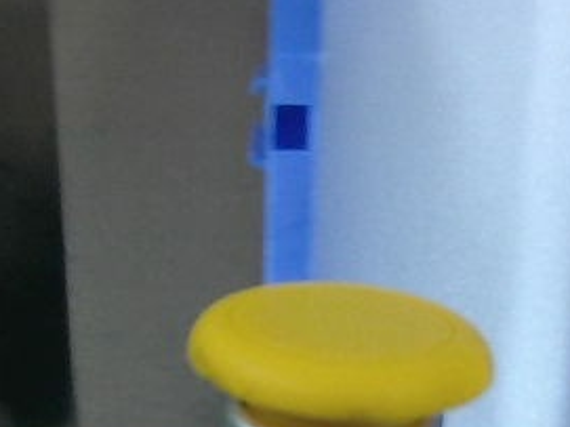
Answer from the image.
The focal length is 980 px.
Operator: Where in the image do you see a yellow-capped button, and how far from the camera (in millimetres)? Not visible? Then just say 'skip'.
Robot: (x=339, y=360), 129 mm
Operator: quick q: point (x=291, y=364) under 57 mm from the cam?
Robot: no
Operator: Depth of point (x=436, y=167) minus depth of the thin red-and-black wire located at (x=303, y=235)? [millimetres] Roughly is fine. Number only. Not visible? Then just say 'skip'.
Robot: skip
